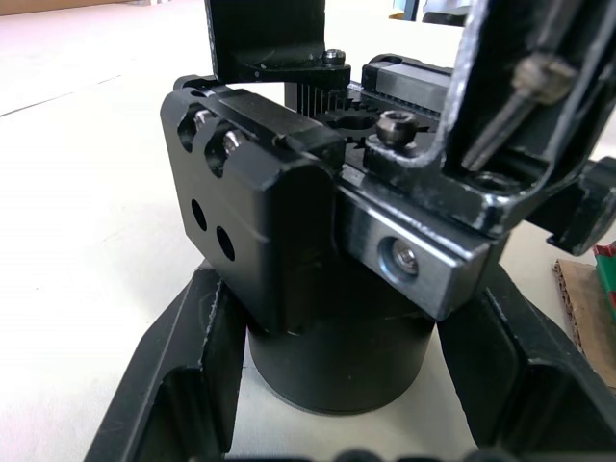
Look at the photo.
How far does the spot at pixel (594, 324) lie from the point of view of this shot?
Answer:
The spot at pixel (594, 324) sits about 10.8 centimeters away.
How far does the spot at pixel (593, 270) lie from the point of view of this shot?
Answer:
The spot at pixel (593, 270) sits about 12.5 centimeters away.
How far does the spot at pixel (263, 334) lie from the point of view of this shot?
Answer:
The spot at pixel (263, 334) sits about 8.0 centimeters away.
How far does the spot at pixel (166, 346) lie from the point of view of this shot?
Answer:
The spot at pixel (166, 346) sits about 6.0 centimeters away.
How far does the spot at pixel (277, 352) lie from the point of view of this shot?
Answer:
The spot at pixel (277, 352) sits about 8.0 centimeters away.
